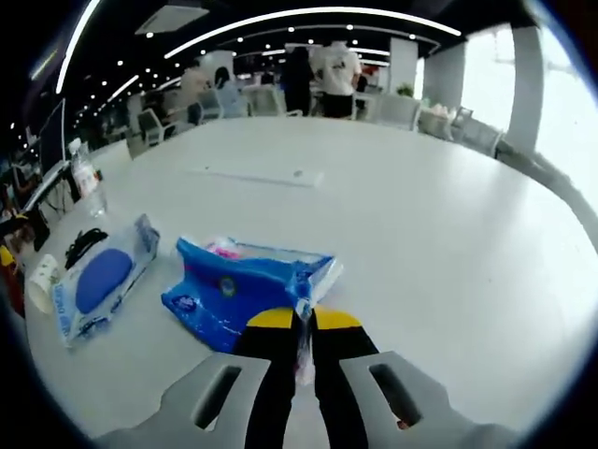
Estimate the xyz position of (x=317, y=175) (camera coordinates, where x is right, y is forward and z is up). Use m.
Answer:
(0.023, 0.319, 0.074)

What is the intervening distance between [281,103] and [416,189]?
2.080 meters

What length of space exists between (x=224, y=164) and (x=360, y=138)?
1.197ft

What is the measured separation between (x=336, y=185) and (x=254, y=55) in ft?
11.104

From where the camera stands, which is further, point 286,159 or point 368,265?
point 286,159

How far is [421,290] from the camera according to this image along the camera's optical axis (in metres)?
0.148

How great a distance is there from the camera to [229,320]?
0.124 meters

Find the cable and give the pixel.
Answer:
[84,241]

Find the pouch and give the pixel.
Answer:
(102,280)

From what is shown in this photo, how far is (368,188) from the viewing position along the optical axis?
286mm

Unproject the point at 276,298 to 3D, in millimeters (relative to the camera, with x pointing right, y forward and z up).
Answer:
(-17, 119, -50)

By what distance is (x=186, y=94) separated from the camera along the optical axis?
7.654 feet

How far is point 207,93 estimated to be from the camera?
2.047m

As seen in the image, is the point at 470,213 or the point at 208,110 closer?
the point at 470,213

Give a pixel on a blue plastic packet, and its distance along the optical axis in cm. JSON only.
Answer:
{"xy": [234, 290], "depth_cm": 13.5}

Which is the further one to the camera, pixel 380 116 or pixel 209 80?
pixel 209 80

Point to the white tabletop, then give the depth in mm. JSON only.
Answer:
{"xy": [420, 233], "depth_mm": 206}

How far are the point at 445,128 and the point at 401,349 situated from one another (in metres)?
3.011

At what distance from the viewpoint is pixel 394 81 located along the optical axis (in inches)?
147.53

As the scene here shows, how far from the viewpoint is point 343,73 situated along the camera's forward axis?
1793 mm

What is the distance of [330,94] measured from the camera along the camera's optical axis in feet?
6.609
